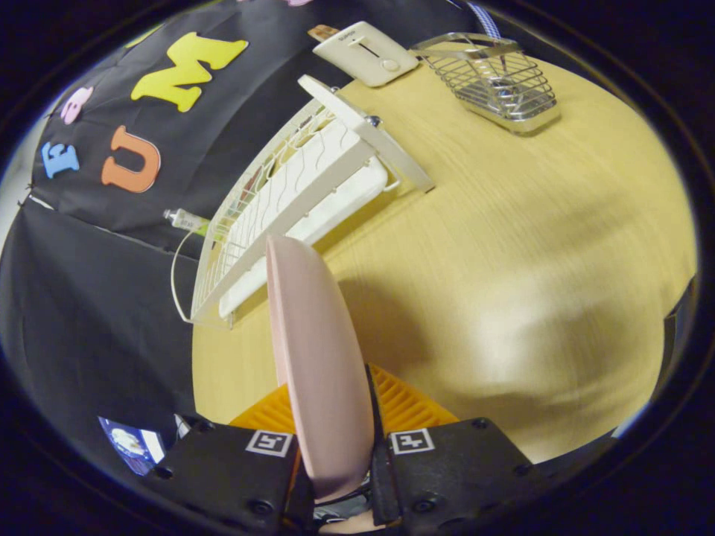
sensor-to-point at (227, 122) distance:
52.3 cm
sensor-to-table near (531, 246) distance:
12.6 cm
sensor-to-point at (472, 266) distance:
15.5 cm
